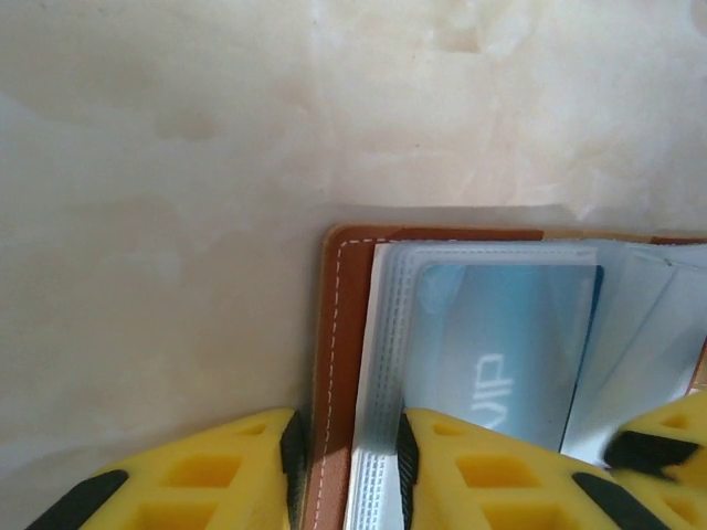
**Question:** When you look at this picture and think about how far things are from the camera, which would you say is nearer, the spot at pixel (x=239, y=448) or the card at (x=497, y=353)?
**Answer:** spot at pixel (x=239, y=448)

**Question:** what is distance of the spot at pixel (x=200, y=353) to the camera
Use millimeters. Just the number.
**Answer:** 79

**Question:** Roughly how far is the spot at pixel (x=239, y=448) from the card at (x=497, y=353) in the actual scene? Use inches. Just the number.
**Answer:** 2.3

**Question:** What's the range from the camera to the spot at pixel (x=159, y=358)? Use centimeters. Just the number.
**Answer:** 7.6

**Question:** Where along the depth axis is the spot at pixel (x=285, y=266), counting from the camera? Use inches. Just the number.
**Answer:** 3.2

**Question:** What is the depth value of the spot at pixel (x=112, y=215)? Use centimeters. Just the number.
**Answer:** 6.6

